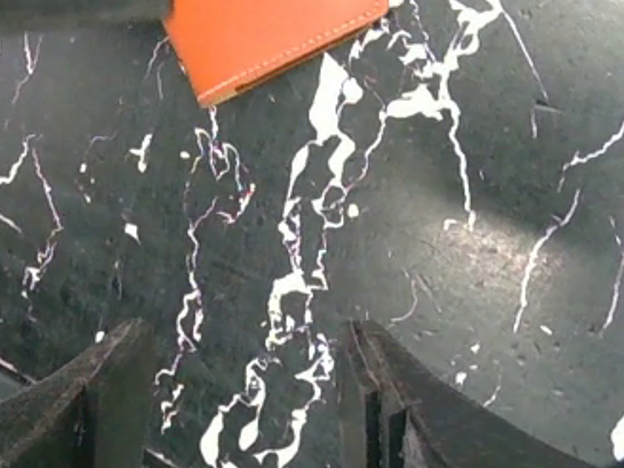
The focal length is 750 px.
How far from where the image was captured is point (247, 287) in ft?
0.983

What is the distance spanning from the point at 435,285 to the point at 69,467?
0.654 ft

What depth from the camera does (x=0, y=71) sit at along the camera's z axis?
0.319 m

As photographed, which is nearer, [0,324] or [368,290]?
[368,290]

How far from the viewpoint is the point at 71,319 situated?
1.105 ft

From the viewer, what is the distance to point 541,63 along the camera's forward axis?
0.242 m

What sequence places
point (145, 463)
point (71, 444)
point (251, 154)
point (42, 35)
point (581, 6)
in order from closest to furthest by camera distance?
point (71, 444) < point (581, 6) < point (251, 154) < point (42, 35) < point (145, 463)

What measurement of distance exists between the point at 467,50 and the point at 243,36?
76 mm

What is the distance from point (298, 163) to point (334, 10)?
5.8 centimetres

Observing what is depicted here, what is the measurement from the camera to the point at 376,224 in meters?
0.274

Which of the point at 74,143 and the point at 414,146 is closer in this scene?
the point at 414,146

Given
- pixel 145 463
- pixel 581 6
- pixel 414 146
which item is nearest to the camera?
pixel 581 6

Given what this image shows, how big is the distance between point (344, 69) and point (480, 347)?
11.1cm

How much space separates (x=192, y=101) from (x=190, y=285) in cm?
7.5

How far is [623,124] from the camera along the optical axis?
9.37 inches

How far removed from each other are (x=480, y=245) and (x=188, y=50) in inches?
4.89

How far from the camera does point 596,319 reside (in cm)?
25.4

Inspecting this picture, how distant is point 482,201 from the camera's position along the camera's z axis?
10.20 inches

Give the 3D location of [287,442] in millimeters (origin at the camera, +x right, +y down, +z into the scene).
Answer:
(-10, 87, 310)

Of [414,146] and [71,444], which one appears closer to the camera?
[71,444]

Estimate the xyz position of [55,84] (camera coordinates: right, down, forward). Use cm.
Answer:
(-10.8, -6.3, 31.1)

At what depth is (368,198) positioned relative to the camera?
27.3 centimetres

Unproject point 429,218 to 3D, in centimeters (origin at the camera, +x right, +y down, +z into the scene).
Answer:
(4.1, -0.5, 26.7)
